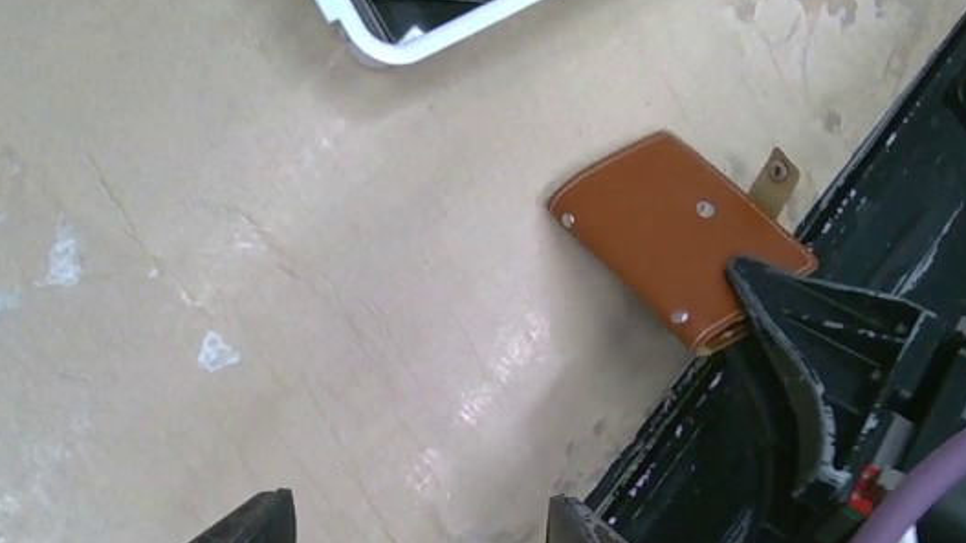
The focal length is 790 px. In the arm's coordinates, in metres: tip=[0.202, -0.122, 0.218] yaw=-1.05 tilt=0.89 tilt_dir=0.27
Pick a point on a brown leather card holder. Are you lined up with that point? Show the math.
Brown leather card holder: pixel (655, 211)
Where the gripper would land if lowered straight down: (297, 436)
Offset right in the image ≈ 0.158 m
Offset up in the image ≈ 0.105 m
Image right, in the arm's axes = (cos(yaw), sin(yaw)) = (cos(-1.05), sin(-1.05)) = (0.498, -0.867)
Image up, in the arm's axes = (-sin(yaw), cos(yaw)) = (0.867, 0.498)
Move = offset right × image right + offset up × image up = 0.158 × (0.498, -0.867) + 0.105 × (0.867, 0.498) = (0.170, -0.085) m
Target = tip + move = (0.202, -0.122) + (0.170, -0.085) = (0.372, -0.207) m
Distance to move = √(0.170² + (-0.085)²) = 0.190 m
Lined up (within 0.02 m)? 0.190 ≥ 0.02, so no
